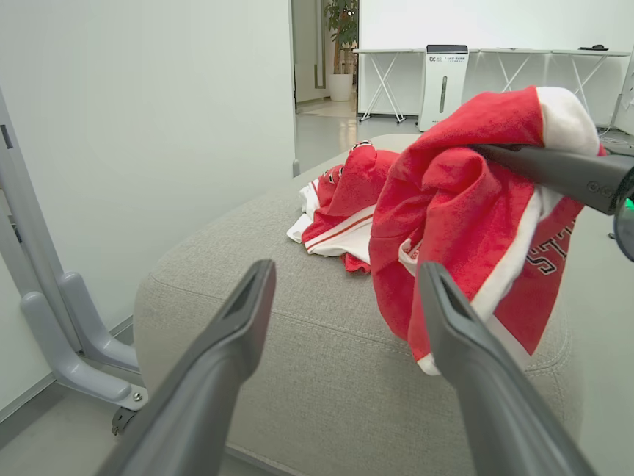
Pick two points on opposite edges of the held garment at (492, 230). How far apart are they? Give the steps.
Actual size: about 10.6 cm
Edge pixels: (380, 192), (566, 256)
Size in the image = sqrt((566 - 380)^2 + (256 - 192)^2) = 197 px
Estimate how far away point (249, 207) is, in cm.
56.9
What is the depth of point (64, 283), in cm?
59.2
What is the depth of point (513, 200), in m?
0.174
